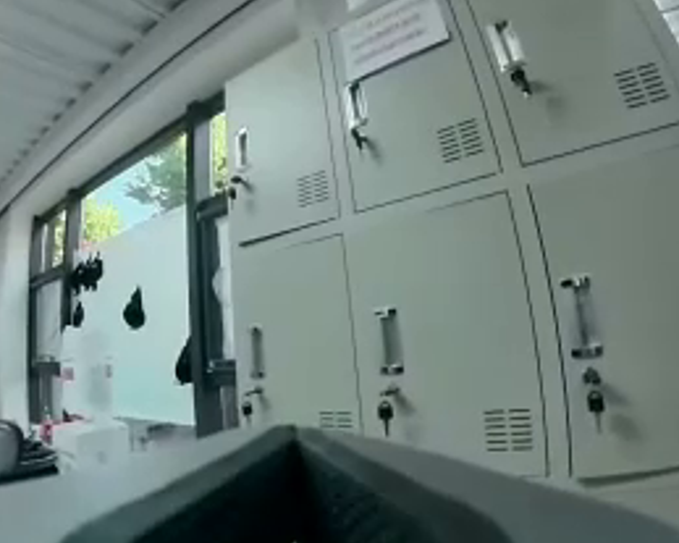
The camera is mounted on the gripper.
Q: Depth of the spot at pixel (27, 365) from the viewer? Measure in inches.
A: Around 121.9 inches.
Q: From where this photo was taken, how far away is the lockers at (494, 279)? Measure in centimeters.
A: It's roughly 58.1 centimeters from the lens.
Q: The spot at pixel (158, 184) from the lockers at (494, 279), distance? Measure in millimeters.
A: Somewhere around 2311 millimeters.
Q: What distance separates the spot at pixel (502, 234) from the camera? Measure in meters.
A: About 0.579 meters.
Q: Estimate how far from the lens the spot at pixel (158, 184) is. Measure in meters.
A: Looks like 2.339 meters.
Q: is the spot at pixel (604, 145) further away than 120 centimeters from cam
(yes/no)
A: No.
